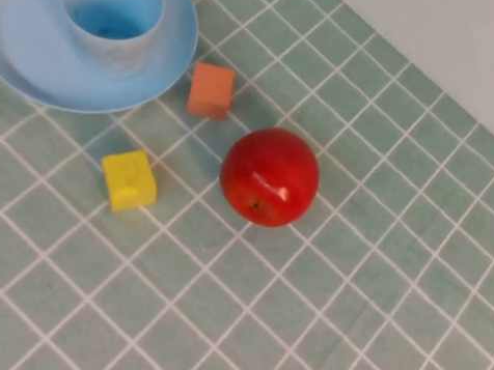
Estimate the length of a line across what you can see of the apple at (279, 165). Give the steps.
Physical size ≈ 8.0 cm
Endpoints: (241, 215), (300, 139)
Apparent size = √((300 - 241)² + (215 - 139)²) = 96 px
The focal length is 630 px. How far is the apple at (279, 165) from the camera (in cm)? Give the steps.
Distance = focal length × physical size / apparent size = 630 × 8.0 / 96 = 52.5 cm
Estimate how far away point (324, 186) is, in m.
0.583
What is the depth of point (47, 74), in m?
0.537
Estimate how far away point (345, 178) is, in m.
0.592
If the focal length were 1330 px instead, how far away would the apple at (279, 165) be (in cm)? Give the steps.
Distance = focal length × physical size / apparent size = 1330 × 8.0 / 96 = 110.8 cm
